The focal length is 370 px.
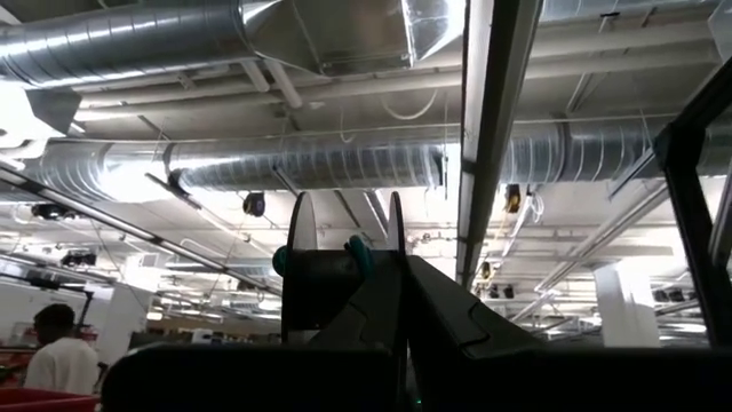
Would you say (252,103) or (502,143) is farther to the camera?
(252,103)

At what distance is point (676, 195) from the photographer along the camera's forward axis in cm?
61.2

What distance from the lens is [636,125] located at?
2.434 meters

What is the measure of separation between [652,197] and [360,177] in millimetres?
2366

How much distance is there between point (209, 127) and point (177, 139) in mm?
367

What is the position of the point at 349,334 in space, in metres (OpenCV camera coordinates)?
(-0.003, 0.021, 0.062)

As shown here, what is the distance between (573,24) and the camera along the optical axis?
6.515ft

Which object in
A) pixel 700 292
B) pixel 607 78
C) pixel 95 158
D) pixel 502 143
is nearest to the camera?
pixel 700 292

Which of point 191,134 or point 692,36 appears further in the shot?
point 191,134

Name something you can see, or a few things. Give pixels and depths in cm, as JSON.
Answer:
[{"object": "spool", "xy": [332, 275], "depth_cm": 11.6}]

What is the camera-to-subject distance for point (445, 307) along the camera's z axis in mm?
72

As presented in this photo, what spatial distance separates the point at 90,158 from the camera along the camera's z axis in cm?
288.3

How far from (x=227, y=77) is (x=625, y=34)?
92.14 inches

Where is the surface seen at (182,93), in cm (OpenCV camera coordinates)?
(-124.6, -77.6, 246.7)

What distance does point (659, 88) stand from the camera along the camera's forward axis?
232.4cm

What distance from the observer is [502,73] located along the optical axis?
1257mm

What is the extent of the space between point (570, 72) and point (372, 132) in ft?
4.320

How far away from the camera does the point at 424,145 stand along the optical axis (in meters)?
2.666
